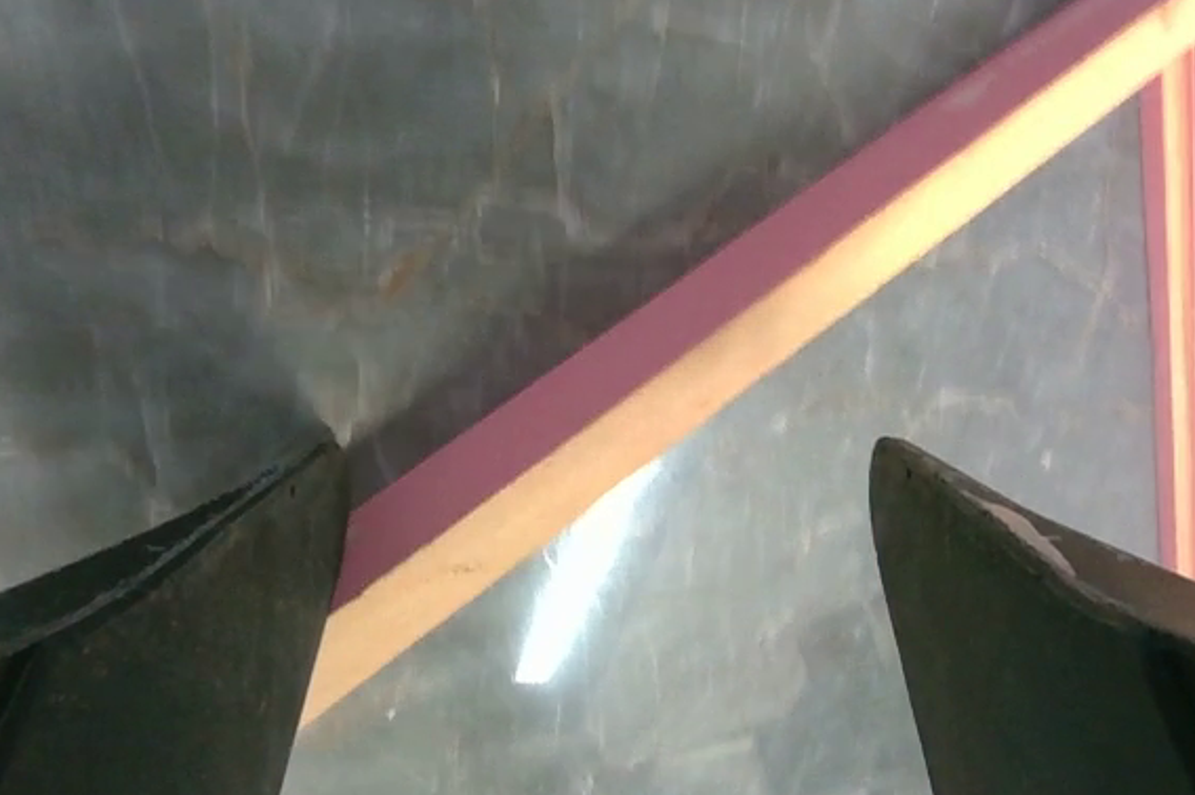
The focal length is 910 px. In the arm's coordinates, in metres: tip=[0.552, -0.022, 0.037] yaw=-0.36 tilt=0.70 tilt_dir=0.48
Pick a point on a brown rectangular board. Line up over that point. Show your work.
Brown rectangular board: pixel (497, 491)
Going straight down, the gripper lands at: (589, 449)
Gap right in the image ~ -0.017 m
Gap up in the image ~ -0.004 m
Image right, in the arm's axes = (cos(yaw), sin(yaw)) = (cos(-0.36), sin(-0.36)) = (0.936, -0.352)
Image up, in the arm's axes = (-sin(yaw), cos(yaw)) = (0.352, 0.936)
Move = gap right * image right + gap up * image up = -0.017 * (0.936, -0.352) + (-0.004) * (0.352, 0.936) = (-0.017, 0.002) m
New position = tip + move = (0.552, -0.022) + (-0.017, 0.002) = (0.535, -0.020) m
Distance to move = sqrt((-0.017)**2 + 0.002**2) = 0.017 m
Lined up to begin with (within 0.02 m)? 0.017 < 0.02, so yes
